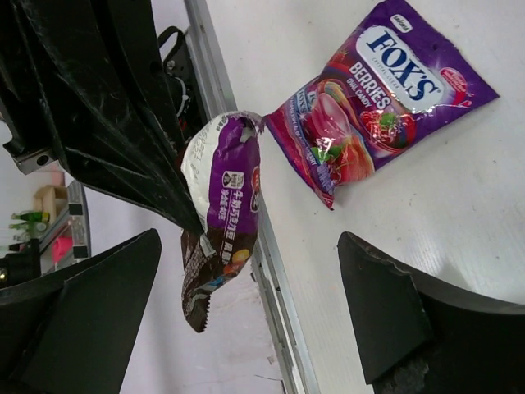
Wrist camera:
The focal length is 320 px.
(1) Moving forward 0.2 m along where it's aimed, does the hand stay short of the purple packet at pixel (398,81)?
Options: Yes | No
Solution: No
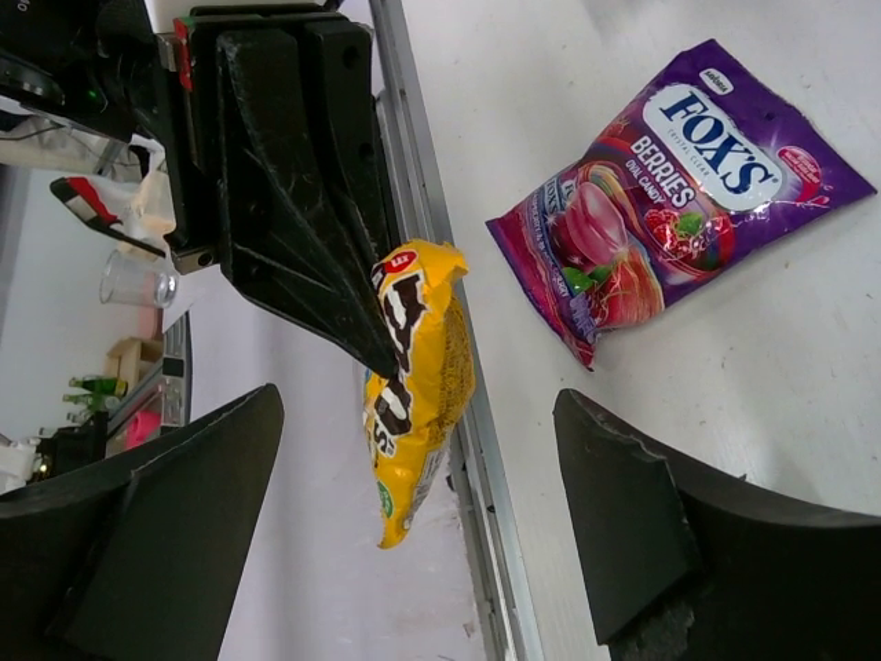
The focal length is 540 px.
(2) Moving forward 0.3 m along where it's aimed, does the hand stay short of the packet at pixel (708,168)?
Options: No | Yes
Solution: No
